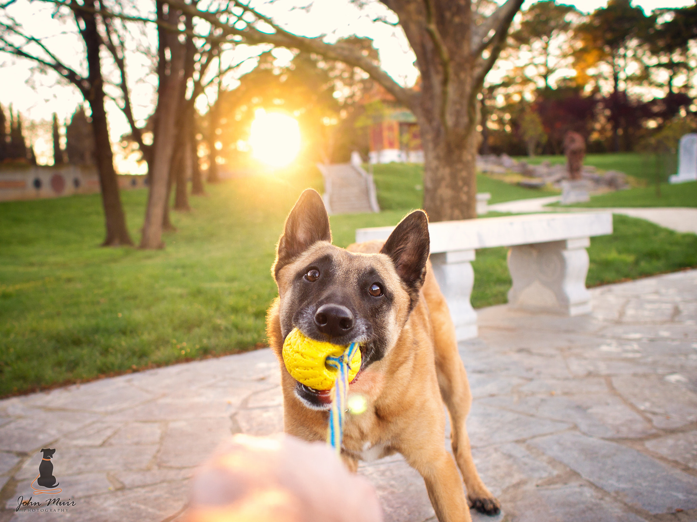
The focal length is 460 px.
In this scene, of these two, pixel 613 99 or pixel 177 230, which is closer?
pixel 177 230

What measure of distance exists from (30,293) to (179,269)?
8.81 feet

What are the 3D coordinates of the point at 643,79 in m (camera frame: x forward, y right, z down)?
(46.84, 29.93, -18.44)

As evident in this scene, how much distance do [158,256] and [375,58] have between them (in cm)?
1086

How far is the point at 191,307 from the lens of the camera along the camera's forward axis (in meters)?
6.67

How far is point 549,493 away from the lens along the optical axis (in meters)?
2.50

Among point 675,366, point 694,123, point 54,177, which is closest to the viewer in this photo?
point 675,366

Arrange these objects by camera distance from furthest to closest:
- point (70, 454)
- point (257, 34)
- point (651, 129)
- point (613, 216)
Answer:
1. point (651, 129)
2. point (613, 216)
3. point (257, 34)
4. point (70, 454)

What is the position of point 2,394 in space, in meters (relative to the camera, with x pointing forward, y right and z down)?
(4.32, -3.23, 1.25)

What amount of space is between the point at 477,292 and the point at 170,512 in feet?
19.9

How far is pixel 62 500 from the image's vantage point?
2584 mm

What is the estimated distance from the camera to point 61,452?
10.3ft

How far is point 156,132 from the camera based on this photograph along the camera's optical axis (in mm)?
13758

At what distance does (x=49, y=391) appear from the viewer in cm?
438

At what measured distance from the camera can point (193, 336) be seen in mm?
5648

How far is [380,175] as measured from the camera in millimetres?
33875

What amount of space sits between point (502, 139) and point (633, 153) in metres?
13.4

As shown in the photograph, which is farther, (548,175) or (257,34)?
(548,175)

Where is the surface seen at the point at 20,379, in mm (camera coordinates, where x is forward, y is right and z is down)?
(4539, -3222, 1162)

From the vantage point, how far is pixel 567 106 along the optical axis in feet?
160

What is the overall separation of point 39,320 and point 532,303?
681cm

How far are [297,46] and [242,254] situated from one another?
6.33m
